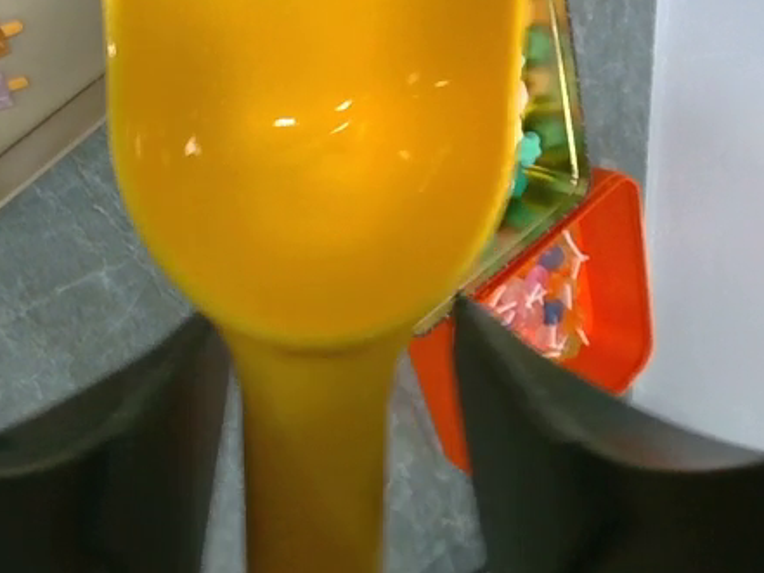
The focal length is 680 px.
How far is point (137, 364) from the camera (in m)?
0.107
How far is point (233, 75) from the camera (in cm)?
11.0
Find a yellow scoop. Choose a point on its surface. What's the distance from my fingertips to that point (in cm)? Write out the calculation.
Where the fingertips would meet: at (343, 316), depth ≈ 14.9 cm
Yellow scoop: at (314, 111), depth ≈ 11.3 cm
Ahead = object depth - fingertip depth = 11.3 - 14.9 = -3.6 cm
Right of the fingertips ≈ -0.4 cm
Down from the fingertips ≈ -3.9 cm
Distance = sqrt(ahead^2 + right^2 + down^2) = sqrt((-3.6)^2 + (-0.4)^2 + (-3.9)^2) = 5.3 cm
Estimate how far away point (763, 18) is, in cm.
48.3
